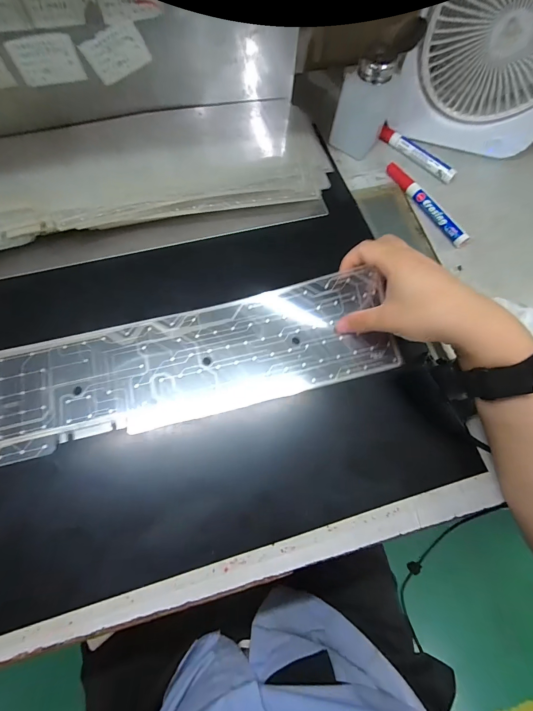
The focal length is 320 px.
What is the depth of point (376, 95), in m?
0.36
